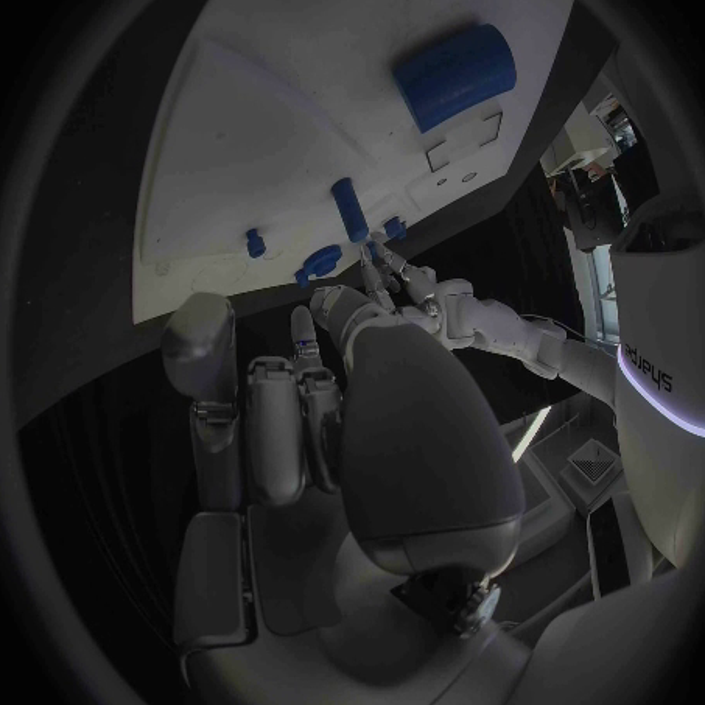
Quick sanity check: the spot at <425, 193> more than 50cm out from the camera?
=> no
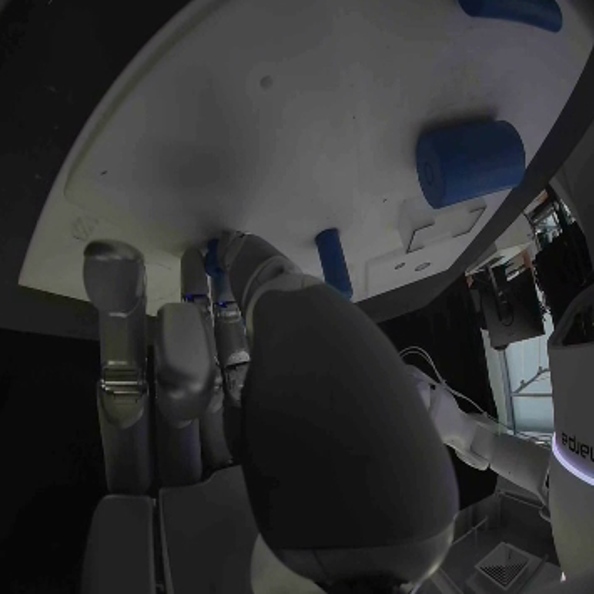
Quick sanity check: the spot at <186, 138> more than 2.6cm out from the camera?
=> yes
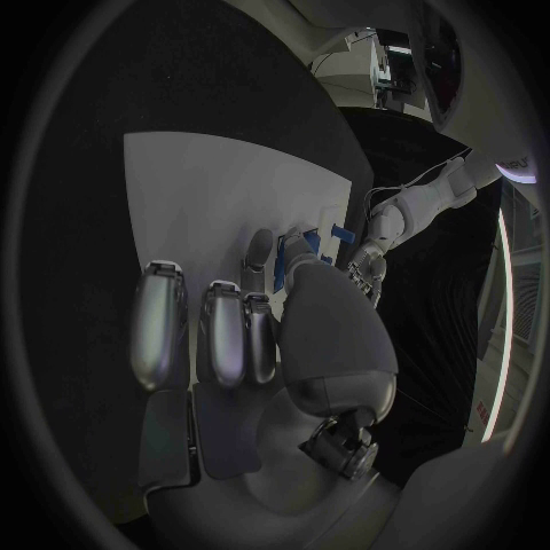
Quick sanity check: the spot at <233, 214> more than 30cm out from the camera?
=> no
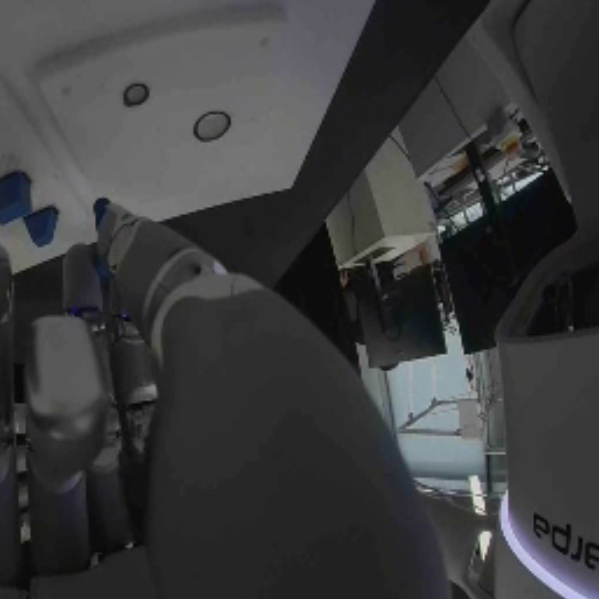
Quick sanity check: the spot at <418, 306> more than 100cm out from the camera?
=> yes
